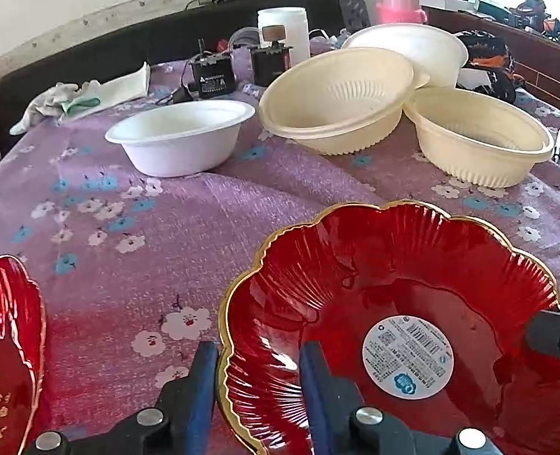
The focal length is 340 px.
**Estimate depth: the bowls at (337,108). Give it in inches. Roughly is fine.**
About 13 inches from the camera.

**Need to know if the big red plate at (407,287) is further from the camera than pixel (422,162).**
no

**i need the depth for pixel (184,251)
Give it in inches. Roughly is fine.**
9 inches.

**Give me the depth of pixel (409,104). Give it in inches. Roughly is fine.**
Maybe 11 inches.

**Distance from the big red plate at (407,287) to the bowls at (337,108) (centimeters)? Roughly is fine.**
Approximately 23 centimeters.

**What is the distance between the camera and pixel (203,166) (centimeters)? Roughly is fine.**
28 centimeters.

